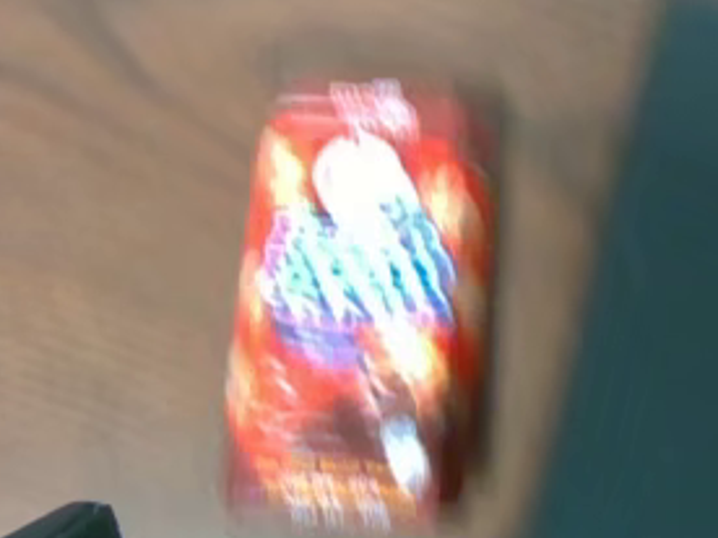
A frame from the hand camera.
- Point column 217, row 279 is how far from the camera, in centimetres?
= 32.8
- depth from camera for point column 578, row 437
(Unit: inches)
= 11.7
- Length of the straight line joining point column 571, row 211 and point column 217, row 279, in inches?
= 5.4
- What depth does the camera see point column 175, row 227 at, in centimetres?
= 33.5
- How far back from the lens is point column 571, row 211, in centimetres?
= 31.9
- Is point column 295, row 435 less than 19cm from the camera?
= No
